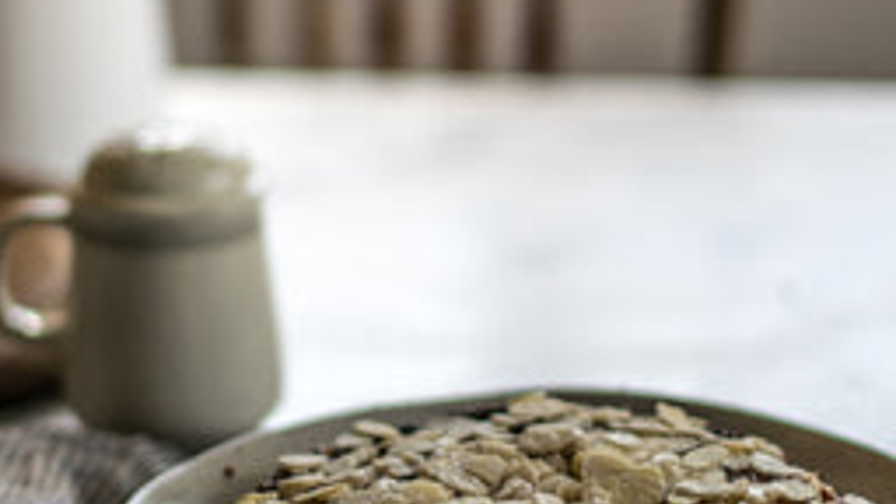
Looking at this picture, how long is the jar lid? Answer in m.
0.066 meters
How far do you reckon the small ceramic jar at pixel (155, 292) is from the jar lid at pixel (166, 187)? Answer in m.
0.039 meters
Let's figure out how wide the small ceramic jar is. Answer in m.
0.099 meters
